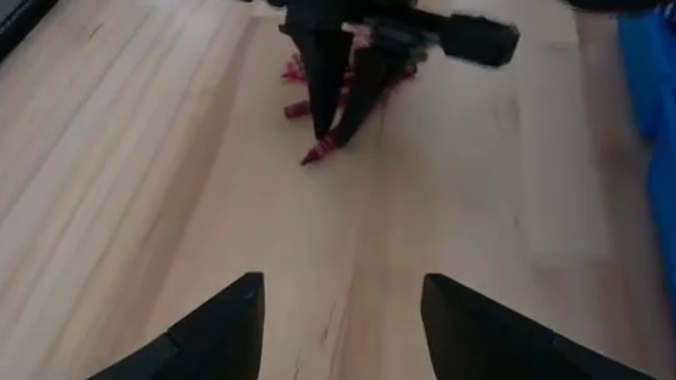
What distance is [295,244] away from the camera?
27.8cm

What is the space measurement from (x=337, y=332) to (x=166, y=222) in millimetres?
136

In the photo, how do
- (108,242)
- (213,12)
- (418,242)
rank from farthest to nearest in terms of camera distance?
(213,12) > (108,242) > (418,242)

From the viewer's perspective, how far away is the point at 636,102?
30.9 cm

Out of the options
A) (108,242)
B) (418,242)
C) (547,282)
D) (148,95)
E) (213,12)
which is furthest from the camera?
(213,12)

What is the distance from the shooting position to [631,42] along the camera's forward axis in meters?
0.320

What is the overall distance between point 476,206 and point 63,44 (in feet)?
1.409

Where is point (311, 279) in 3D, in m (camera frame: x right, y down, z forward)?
(-0.015, 0.050, 0.261)

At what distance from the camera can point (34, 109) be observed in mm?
395

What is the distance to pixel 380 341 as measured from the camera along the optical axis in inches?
9.23

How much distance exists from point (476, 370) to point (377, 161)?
238mm

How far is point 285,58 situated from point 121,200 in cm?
17.9

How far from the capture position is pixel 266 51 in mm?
409

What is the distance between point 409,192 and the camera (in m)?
0.294

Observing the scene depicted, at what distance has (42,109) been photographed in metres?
0.393

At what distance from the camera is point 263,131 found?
1.131 feet

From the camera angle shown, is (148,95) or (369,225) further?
(148,95)

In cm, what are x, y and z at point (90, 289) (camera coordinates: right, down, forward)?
(-14.9, 6.0, 26.9)

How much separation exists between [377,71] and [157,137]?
17.7 cm

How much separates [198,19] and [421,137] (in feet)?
0.877

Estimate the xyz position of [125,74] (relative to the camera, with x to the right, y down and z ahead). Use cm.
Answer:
(-19.1, -10.3, 41.3)

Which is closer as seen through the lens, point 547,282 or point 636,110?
point 547,282
